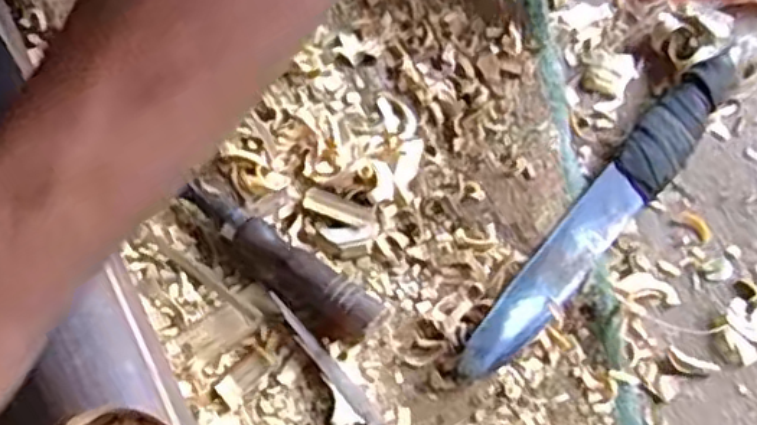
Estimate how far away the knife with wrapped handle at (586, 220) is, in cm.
51.5
